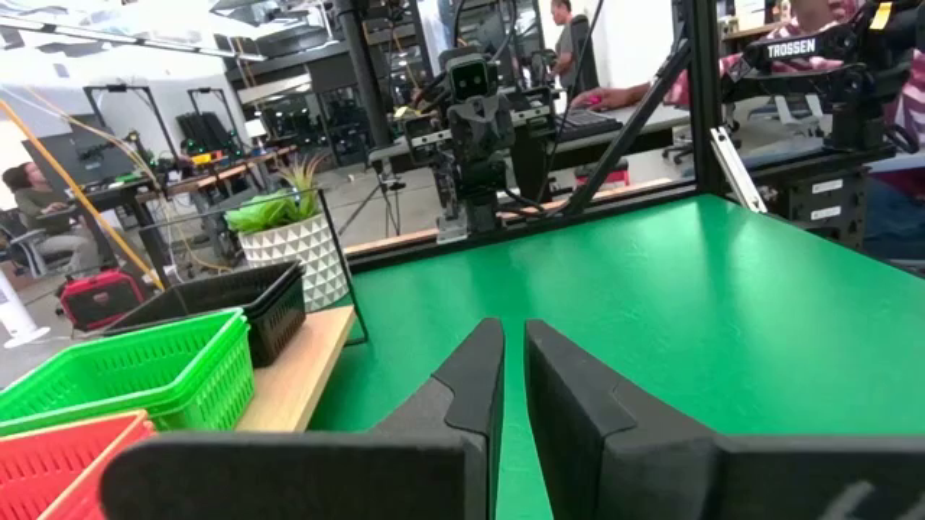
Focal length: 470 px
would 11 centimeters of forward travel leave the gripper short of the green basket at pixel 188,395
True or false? true
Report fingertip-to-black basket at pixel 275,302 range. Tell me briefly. 37.1 centimeters in a straight line.
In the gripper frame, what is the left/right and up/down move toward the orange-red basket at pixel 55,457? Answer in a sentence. To center the orange-red basket at pixel 55,457 on the tool axis, the gripper moves 24.1 centimeters left and 13.5 centimeters down.
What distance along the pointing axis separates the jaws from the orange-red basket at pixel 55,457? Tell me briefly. 11.0 centimeters ahead.
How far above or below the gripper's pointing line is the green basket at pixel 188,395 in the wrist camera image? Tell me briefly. Approximately 11.7 centimeters down.
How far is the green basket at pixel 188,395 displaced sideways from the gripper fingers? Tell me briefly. For the green basket at pixel 188,395: 18.1 centimeters left.
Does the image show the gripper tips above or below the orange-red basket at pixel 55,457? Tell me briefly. In the image, the gripper tips are above the orange-red basket at pixel 55,457.
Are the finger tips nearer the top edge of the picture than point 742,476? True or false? True.
